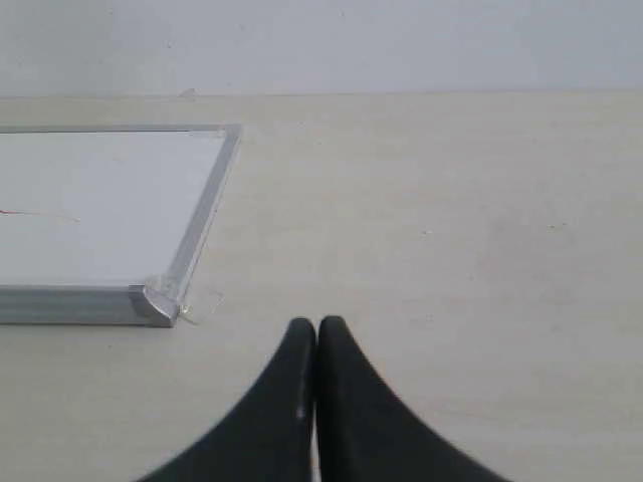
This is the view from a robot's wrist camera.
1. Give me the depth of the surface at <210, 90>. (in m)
0.687 m.
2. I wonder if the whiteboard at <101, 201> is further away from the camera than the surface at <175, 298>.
Yes.
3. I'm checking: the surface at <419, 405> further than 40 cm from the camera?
No.
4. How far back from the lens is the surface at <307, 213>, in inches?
17.7 in.
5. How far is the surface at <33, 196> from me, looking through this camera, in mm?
491 mm.
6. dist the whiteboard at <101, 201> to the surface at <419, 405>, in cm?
35.0 cm.
